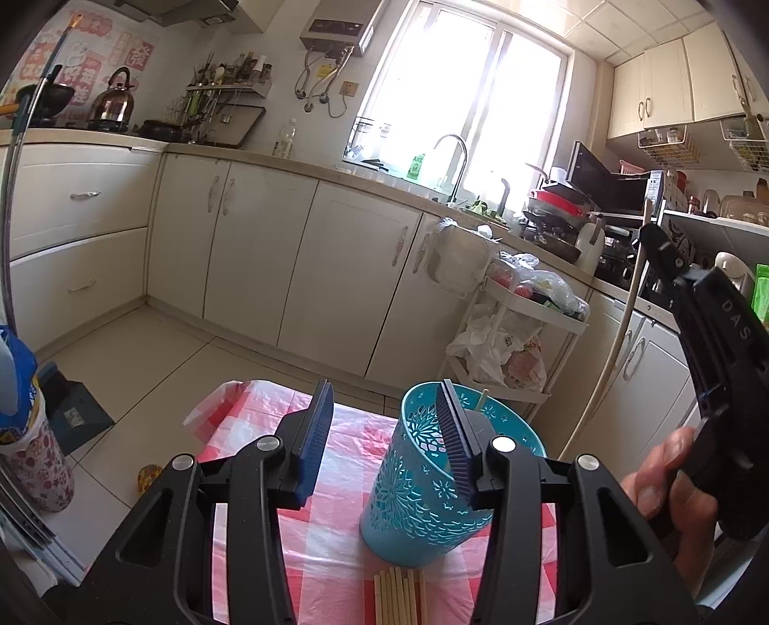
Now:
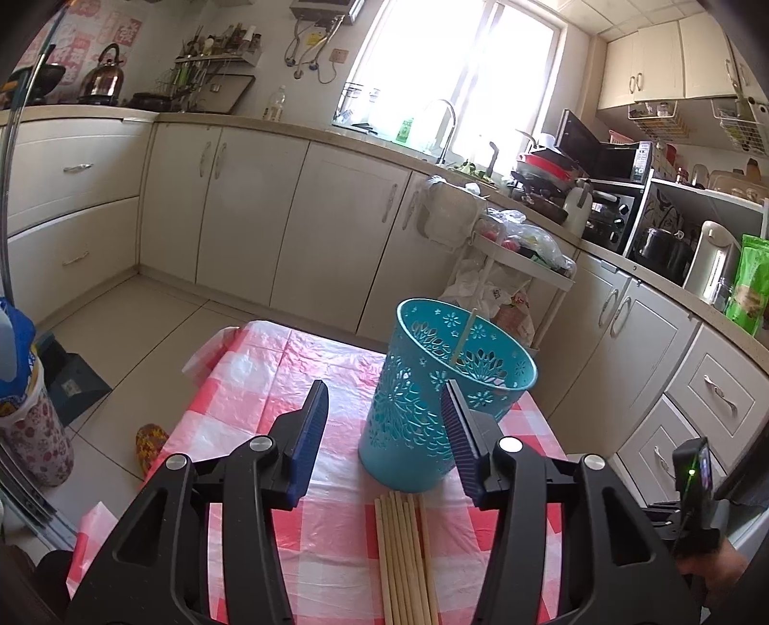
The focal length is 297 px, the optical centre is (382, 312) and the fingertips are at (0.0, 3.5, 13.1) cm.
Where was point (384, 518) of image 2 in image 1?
[383, 594]
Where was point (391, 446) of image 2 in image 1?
[392, 533]
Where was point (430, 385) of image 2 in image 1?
[433, 491]
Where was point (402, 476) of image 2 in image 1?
[402, 553]
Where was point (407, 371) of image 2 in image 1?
[409, 475]
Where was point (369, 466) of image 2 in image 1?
[370, 542]
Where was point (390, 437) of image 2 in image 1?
[390, 525]
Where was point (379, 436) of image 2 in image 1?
[380, 521]
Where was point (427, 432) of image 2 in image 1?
[428, 527]
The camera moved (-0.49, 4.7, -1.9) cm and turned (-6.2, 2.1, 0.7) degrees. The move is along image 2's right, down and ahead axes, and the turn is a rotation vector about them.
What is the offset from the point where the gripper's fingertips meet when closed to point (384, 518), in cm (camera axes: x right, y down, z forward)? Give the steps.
In image 1: (383, 594)
Lens distortion: too large to triangulate
Estimated depth ≈ 22.0 cm
Right of the camera ≈ 0.2 cm
Down from the camera ≈ 18.4 cm
Offset = (right, down, depth) - fingertips = (0.2, 18.4, 22.0) - (0.0, 3.5, 13.1) = (0.2, 14.9, 8.9) cm
Between the fingers? no
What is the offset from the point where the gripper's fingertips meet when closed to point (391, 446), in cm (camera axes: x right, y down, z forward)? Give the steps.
In image 1: (392, 533)
Lens distortion: too large to triangulate
Estimated depth ≈ 23.5 cm
Right of the camera ≈ 0.8 cm
Down from the camera ≈ 11.4 cm
Offset = (right, down, depth) - fingertips = (0.8, 11.4, 23.5) - (0.0, 3.5, 13.1) = (0.8, 7.9, 10.4) cm
Between the fingers? no
